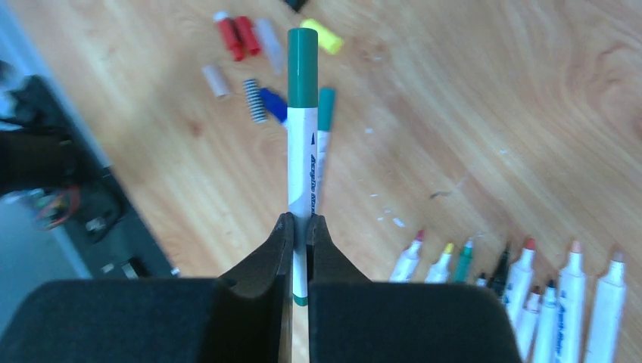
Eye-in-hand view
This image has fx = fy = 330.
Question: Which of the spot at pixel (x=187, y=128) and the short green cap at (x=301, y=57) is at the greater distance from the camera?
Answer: spot at pixel (x=187, y=128)

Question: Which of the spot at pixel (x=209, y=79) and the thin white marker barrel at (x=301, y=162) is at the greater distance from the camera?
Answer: spot at pixel (x=209, y=79)

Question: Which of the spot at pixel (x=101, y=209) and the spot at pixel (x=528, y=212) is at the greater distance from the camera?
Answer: spot at pixel (x=101, y=209)

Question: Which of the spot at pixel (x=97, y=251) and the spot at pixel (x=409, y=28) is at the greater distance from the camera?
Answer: spot at pixel (x=97, y=251)

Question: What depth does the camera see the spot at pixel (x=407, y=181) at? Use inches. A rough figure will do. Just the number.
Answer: 9

